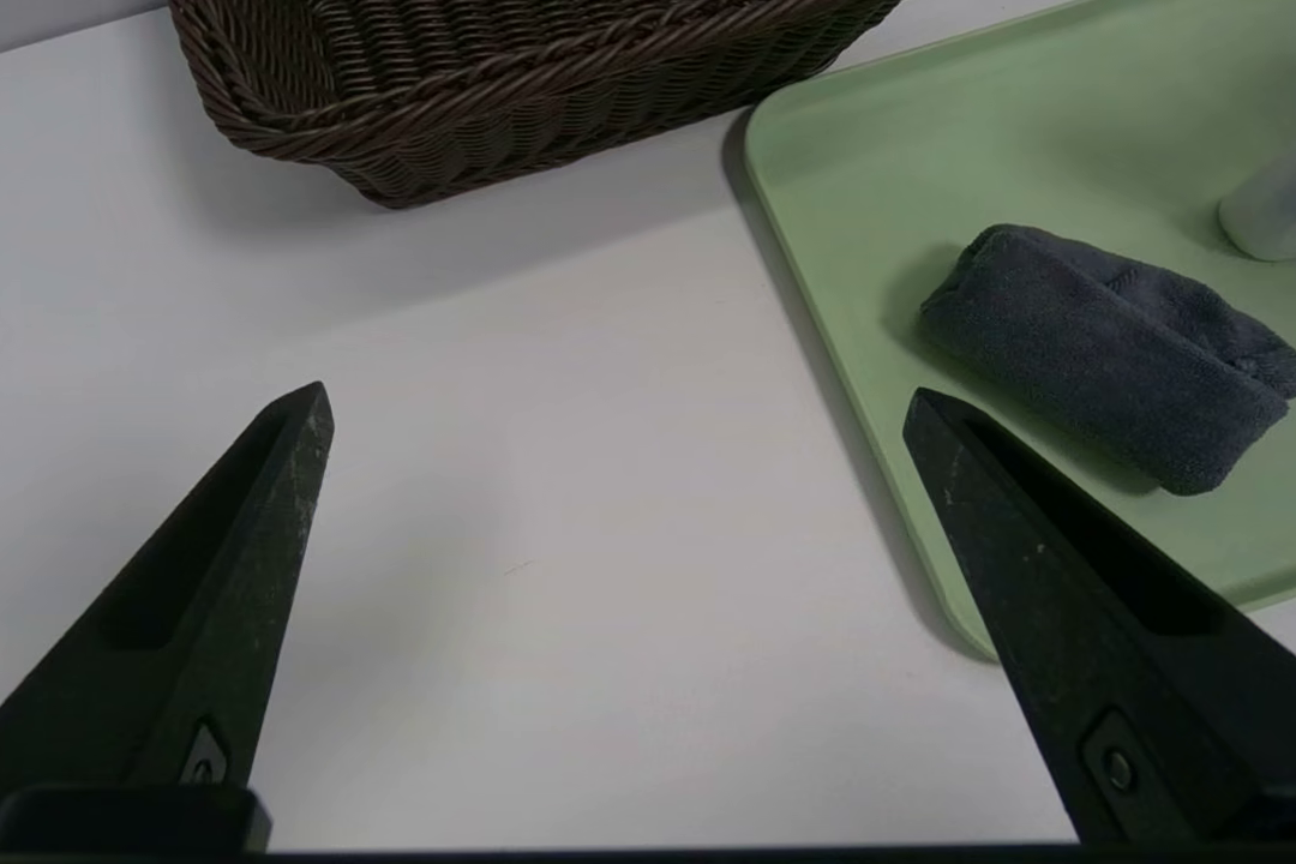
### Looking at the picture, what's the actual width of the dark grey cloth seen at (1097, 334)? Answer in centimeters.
About 6.5 cm, judging by the image.

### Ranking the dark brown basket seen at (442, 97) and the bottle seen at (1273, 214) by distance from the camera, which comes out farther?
That would be the bottle.

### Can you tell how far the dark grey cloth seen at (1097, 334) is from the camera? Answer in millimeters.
Estimated at 271 mm.

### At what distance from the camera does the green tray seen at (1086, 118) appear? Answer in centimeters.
Approximately 35.5 cm.

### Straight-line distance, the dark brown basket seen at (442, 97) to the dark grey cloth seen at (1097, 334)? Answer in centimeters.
It comes to 24.3 cm.

